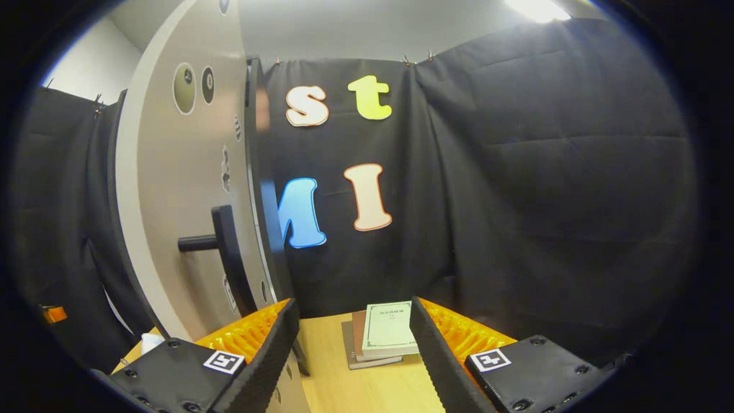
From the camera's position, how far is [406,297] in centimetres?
96.1

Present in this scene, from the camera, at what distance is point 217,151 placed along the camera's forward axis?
0.21 metres

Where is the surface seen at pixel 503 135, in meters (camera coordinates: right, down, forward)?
(0.527, -0.307, 0.739)

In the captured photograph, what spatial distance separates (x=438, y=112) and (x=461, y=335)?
3.652 ft

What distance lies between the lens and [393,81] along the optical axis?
104.6 cm

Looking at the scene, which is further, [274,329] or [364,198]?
[364,198]

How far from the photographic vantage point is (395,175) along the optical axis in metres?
0.98

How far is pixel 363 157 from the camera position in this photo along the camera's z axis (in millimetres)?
948

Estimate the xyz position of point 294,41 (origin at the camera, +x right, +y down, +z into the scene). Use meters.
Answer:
(-0.374, -1.029, 0.912)

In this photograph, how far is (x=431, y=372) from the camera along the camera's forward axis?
0.09 meters

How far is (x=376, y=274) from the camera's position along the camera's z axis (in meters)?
0.93

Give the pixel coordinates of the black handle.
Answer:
(226, 244)

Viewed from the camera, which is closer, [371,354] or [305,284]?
[371,354]

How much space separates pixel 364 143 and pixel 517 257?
0.81m

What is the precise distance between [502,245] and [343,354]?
69.6 centimetres

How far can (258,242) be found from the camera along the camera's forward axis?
0.38 metres

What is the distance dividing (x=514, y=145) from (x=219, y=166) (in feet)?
2.91

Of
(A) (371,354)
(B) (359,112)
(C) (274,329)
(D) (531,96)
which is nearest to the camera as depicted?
(C) (274,329)
